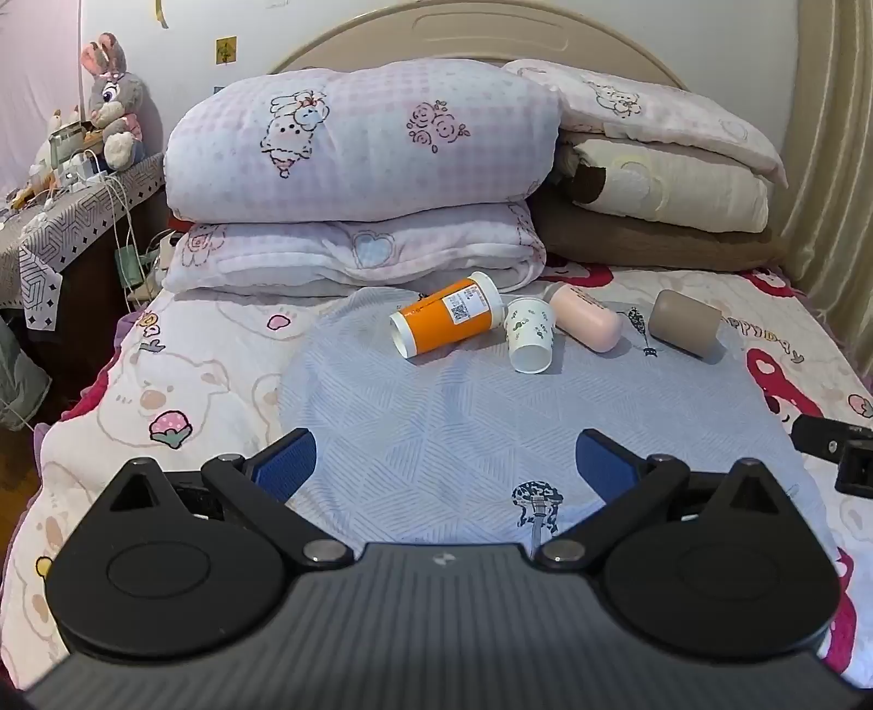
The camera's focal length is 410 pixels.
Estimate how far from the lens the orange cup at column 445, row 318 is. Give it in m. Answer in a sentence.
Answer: The camera is separated from the orange cup at column 445, row 318 by 0.50m.
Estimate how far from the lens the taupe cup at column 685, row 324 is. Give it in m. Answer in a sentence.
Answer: The camera is separated from the taupe cup at column 685, row 324 by 0.51m.
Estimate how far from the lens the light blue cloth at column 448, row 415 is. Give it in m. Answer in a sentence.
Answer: The camera is separated from the light blue cloth at column 448, row 415 by 0.45m.
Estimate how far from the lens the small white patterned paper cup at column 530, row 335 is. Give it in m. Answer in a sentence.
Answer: The camera is separated from the small white patterned paper cup at column 530, row 335 by 0.49m.
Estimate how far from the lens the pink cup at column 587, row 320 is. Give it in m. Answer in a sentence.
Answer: The camera is separated from the pink cup at column 587, row 320 by 0.53m.
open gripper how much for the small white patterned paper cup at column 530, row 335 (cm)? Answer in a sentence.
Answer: To grasp the small white patterned paper cup at column 530, row 335, the gripper must open about 6cm.
